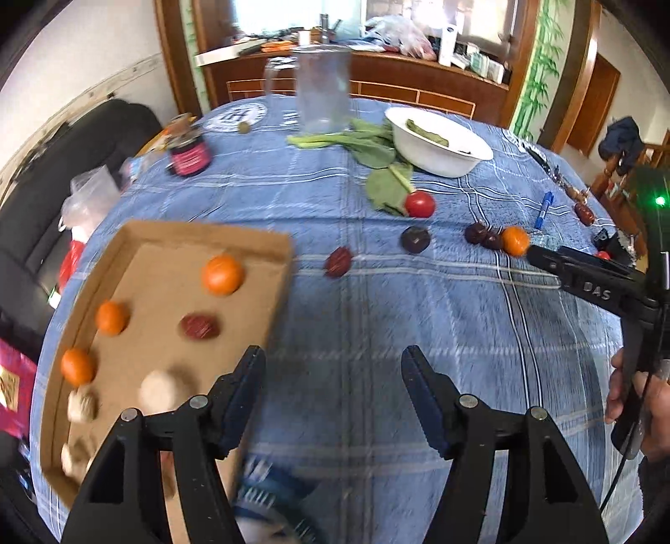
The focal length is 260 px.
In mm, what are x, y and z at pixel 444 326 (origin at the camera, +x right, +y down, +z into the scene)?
(88, 36, 190)

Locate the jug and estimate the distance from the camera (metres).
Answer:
(323, 92), 0.278 metres

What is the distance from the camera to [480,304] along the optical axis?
0.20 m

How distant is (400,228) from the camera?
9.46 inches

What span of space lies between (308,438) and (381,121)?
44.6 cm

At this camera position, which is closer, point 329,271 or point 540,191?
point 329,271

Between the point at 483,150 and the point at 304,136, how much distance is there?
25.6cm

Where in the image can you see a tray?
(268,301)

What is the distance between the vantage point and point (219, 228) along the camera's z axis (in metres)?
0.20

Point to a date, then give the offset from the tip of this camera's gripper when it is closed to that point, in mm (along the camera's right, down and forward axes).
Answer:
(200,327), offset (-97, -2, 37)

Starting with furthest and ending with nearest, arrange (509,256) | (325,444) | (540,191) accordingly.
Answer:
(540,191) > (509,256) > (325,444)

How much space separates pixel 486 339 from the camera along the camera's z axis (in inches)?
7.20

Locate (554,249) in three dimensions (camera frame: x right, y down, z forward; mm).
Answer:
(275, -40, 232)

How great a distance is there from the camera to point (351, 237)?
0.24 metres

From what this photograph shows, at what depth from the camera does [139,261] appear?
0.733 feet

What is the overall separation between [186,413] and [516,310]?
255mm

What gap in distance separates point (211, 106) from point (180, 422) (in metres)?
1.36

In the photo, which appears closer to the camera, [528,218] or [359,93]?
[528,218]

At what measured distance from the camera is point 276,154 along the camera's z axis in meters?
0.32

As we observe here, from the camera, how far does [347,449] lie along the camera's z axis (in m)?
0.14
